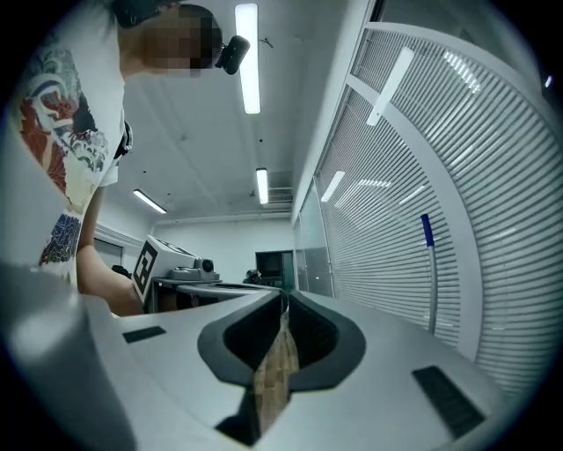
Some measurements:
Please report the distance between the lens and the spot at x=280, y=255.
(A) 4.55 meters (B) 9.28 meters
A
Give me the depth of the spot at x=298, y=272.
(A) 2.44 meters (B) 1.62 meters (C) 3.69 meters
C
How far into the scene is the spot at x=280, y=190, counting from the camera?
(A) 5.98 meters (B) 4.24 meters
B
